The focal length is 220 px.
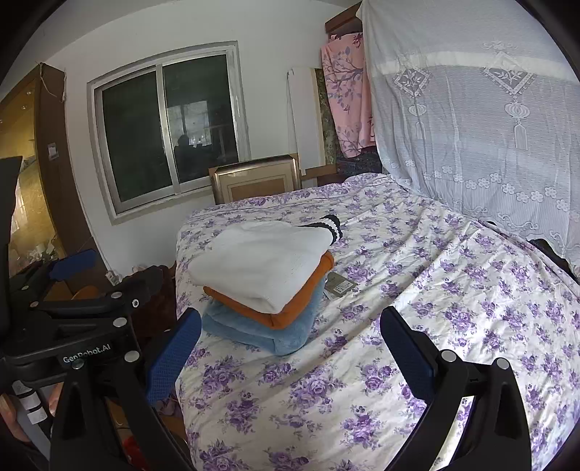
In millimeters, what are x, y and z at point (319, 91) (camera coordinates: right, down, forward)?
(209, -1169, 1380)

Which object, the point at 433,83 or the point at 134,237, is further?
the point at 134,237

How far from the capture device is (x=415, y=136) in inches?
29.76

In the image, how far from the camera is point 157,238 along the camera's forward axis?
4.954ft

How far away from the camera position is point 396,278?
1.434ft

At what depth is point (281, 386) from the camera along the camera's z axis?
259mm

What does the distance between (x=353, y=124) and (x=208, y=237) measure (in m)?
1.180

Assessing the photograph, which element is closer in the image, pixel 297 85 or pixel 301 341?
pixel 301 341

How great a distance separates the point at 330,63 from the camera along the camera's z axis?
1.169m

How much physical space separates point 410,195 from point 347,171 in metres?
0.842

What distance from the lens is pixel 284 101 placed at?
1.378 metres

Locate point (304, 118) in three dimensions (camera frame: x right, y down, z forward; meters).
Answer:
(0.094, -0.946, 1.455)

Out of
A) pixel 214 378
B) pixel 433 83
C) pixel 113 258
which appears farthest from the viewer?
pixel 113 258

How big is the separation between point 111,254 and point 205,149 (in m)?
1.139

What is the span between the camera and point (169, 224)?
151.2 cm

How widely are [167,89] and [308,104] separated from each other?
1063 mm

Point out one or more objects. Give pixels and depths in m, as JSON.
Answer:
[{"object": "bed", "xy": [452, 290], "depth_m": 0.369}, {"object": "black-and-white striped cuff", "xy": [332, 226], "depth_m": 0.407}, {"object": "paper tag", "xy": [340, 286], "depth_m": 0.438}]

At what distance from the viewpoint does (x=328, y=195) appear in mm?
914
